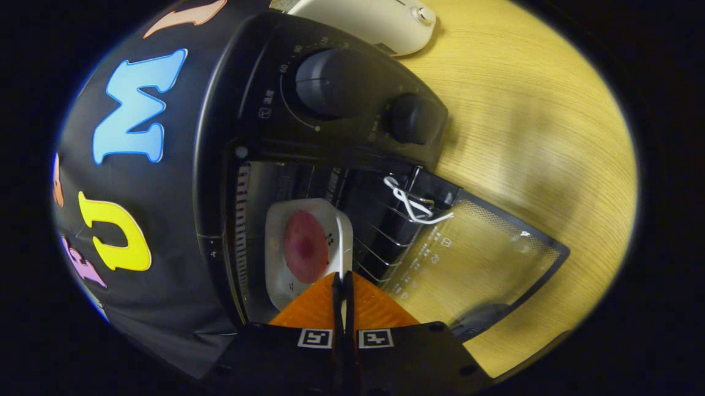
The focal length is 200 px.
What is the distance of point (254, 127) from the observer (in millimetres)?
62

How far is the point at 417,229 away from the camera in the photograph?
15.4 centimetres

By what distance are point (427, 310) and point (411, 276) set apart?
5.4cm

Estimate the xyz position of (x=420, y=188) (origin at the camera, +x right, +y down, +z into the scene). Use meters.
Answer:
(0.054, -0.008, 0.150)

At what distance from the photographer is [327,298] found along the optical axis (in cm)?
10.6

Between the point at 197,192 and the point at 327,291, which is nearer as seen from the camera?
the point at 197,192

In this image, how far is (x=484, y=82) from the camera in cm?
13.3

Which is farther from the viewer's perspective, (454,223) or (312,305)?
(454,223)

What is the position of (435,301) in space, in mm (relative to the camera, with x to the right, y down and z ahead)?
(88, 126, 167)

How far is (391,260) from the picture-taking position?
170 millimetres

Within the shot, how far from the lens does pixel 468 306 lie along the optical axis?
5.41 inches

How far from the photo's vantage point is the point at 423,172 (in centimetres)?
14.8

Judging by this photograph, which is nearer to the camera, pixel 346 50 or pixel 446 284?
pixel 346 50

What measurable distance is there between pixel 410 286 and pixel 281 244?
154mm

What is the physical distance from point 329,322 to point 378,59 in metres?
0.155

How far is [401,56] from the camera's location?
8.02 inches

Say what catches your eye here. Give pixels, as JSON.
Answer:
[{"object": "white cord", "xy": [413, 205]}, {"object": "white rounded plate", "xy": [318, 210]}, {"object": "cream toaster", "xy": [373, 7]}, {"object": "black toaster oven", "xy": [269, 50]}, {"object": "door handle", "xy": [480, 321]}, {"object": "table", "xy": [532, 105]}]

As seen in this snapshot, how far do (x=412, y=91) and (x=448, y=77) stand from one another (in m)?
0.126
